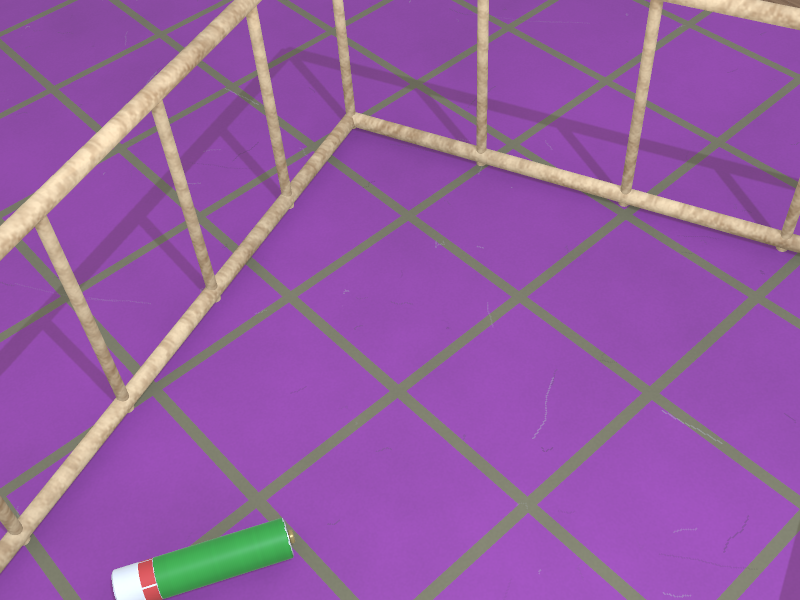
**Question:** Is it the point at (199, 317) or the battery at (204, 563) that's closer to the camera?
**Answer:** battery at (204, 563)

**Question:** Along the viewing direction, how far away is the point at (106, 438) in millimeters? Number only.
**Answer:** 276

**Question:** Q: distance between the point at (168, 70) and the point at (106, 438) in millimeters? Number only.
**Answer:** 104

**Question:** Give me the depth of the point at (289, 244). Use millimeters. Number only.
**Answer:** 325

**Question:** How far away from the viewer does the point at (147, 317) sit in millimeters? Number only.
**Answer:** 308

